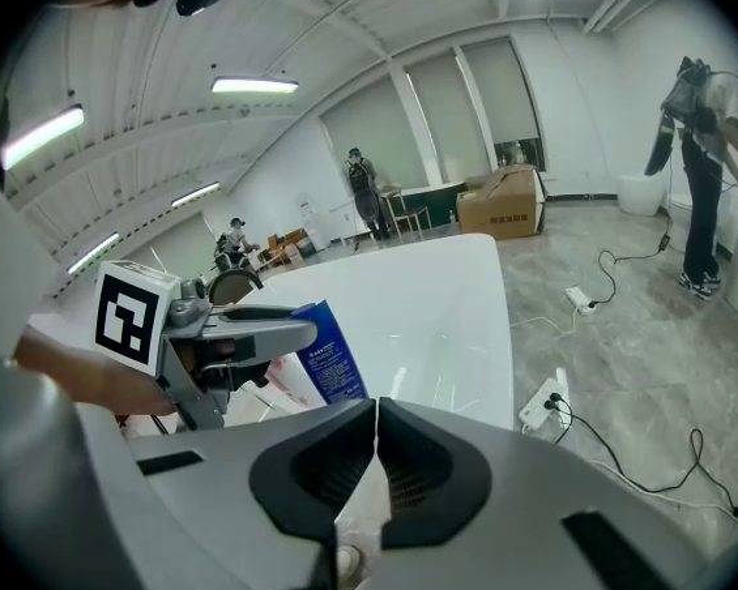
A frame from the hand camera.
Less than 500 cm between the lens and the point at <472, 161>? Yes
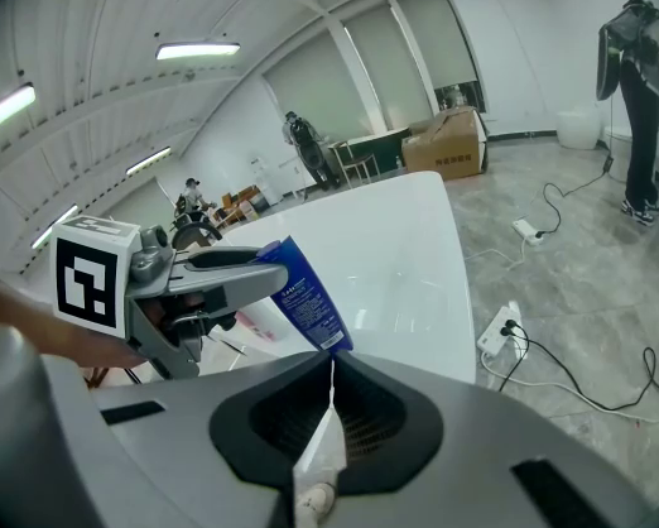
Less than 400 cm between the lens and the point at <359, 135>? Yes
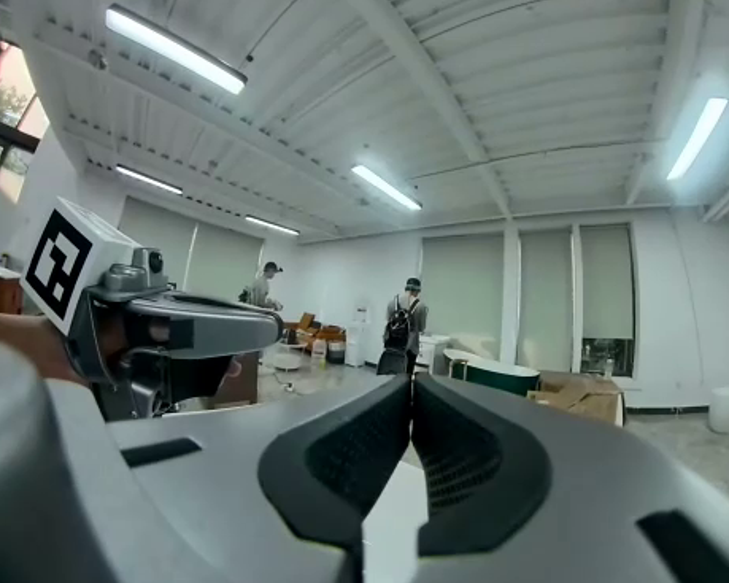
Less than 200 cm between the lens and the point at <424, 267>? No
